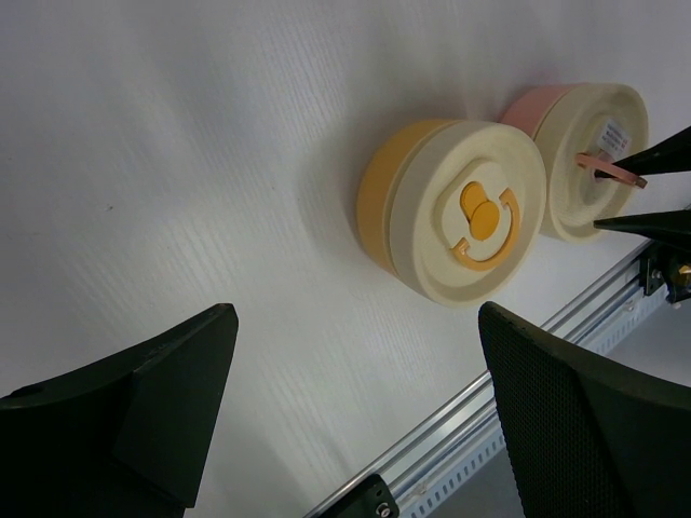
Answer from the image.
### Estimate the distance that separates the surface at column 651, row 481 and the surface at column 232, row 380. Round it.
25 centimetres

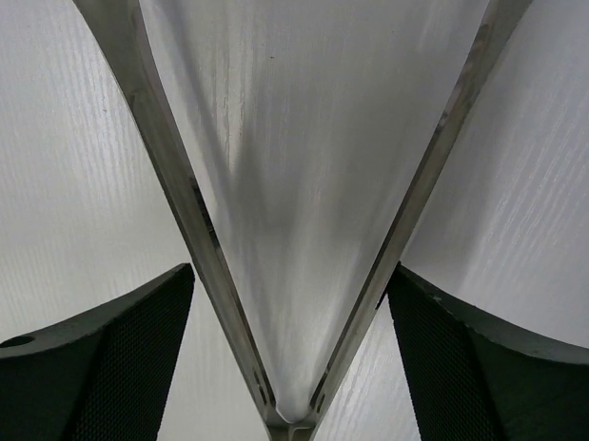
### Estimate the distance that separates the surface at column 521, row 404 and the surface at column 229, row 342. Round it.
14 centimetres

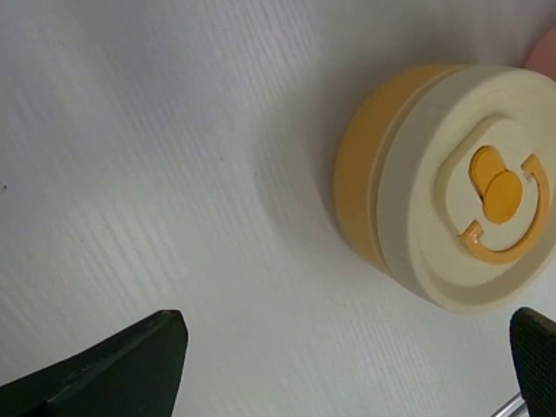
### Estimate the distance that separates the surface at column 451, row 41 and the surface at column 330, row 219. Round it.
11 centimetres

